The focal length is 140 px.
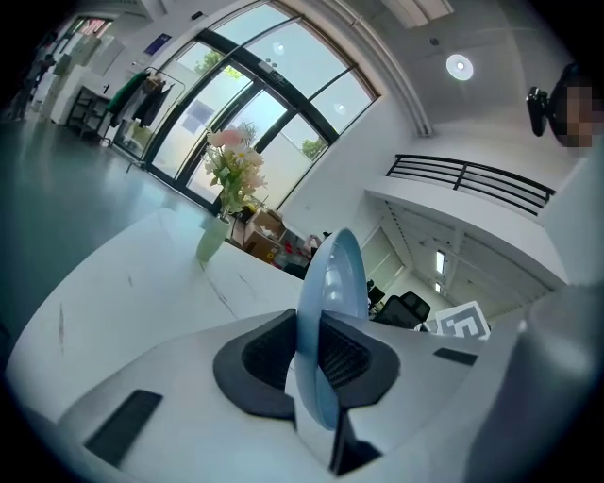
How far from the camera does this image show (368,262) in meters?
4.09

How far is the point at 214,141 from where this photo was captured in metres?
0.21

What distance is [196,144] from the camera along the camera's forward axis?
1.74 meters

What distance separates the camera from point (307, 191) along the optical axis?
2.52 m

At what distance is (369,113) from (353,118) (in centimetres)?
35.7

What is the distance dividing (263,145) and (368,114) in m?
2.26

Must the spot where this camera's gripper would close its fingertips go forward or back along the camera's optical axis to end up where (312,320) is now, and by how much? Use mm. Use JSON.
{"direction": "back", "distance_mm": 21}

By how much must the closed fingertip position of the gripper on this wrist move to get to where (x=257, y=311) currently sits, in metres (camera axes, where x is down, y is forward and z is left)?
(0.131, 0.226, 0.124)

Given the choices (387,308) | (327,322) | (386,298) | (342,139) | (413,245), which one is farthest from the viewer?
(386,298)

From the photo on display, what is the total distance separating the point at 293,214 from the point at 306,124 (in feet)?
5.80

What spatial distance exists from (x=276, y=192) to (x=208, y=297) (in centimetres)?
257.2

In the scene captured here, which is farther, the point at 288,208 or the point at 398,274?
the point at 398,274

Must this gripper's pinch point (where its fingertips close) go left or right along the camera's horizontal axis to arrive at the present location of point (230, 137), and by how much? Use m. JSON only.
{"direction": "left", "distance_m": 0.137}

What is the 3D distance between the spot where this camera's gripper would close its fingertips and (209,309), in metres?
0.25

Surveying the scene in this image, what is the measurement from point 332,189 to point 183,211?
2.56 meters

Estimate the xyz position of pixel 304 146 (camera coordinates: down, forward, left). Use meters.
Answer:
(-1.798, 2.444, -0.035)

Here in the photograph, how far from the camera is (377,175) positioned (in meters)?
2.81

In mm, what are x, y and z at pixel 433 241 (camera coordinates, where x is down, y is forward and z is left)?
(15, 2632, -3051)

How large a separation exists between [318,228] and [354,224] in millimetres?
923

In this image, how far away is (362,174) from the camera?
271.2 centimetres

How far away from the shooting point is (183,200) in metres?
1.92

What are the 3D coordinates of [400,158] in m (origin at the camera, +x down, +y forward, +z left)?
(-1.938, 2.721, -2.327)

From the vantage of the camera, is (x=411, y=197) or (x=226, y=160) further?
(x=411, y=197)

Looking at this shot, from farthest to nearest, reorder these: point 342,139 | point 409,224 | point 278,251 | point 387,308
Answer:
point 409,224, point 342,139, point 278,251, point 387,308

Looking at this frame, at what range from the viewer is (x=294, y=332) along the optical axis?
91 mm

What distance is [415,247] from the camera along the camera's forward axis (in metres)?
3.74

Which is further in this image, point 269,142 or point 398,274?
point 398,274
